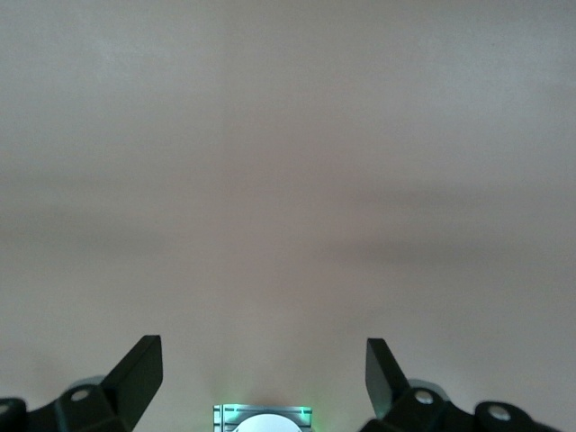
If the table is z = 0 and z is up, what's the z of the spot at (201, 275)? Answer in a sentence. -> It's 0 centimeters up.
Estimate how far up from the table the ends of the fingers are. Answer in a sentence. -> The drop is 40 centimeters.
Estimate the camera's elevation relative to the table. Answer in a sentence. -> It's 54 centimeters up.
